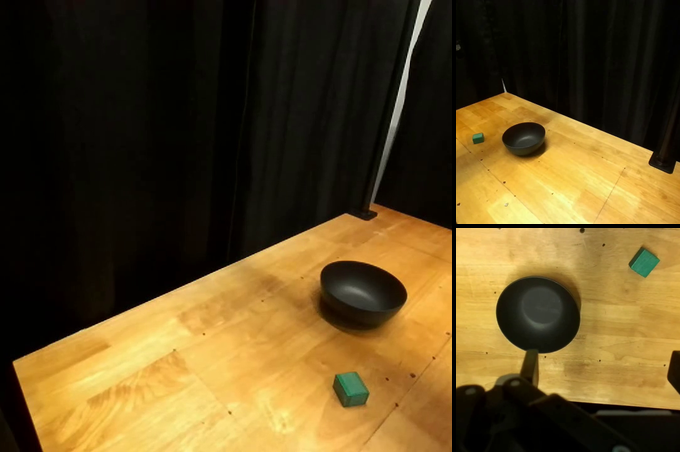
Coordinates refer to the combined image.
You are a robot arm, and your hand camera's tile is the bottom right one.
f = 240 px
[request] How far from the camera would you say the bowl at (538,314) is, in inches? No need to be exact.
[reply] 22in.
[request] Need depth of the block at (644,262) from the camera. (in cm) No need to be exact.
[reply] 45cm.
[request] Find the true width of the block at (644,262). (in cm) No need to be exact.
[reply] 4cm.
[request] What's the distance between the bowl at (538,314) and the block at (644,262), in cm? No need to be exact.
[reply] 24cm.
